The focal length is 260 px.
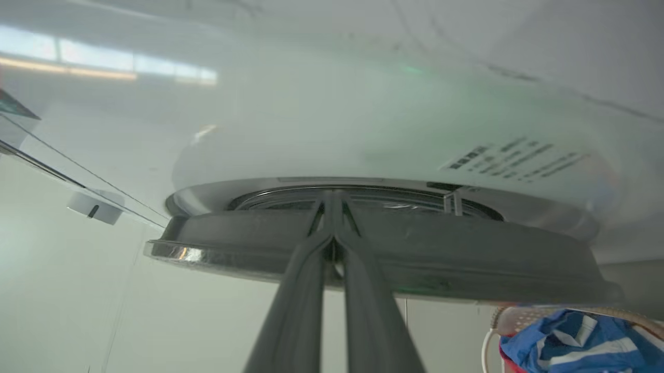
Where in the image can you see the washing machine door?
(466, 259)

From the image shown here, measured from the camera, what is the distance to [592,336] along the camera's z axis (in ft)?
1.202

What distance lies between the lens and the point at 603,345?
34.3 cm

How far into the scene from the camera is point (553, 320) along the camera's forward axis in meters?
0.395

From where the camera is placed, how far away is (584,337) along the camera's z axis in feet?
1.227
